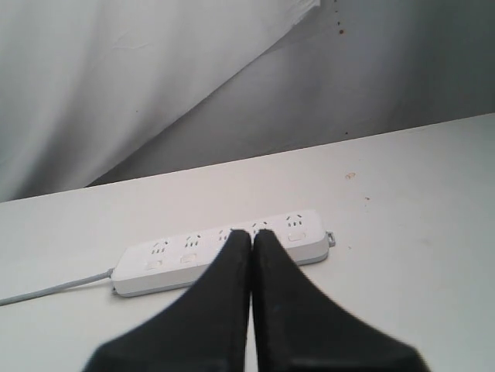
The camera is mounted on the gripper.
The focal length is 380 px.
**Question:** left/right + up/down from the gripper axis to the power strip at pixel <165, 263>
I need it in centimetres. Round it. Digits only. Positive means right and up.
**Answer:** -9, -17

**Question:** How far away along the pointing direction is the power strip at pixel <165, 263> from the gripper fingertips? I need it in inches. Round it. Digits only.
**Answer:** 10

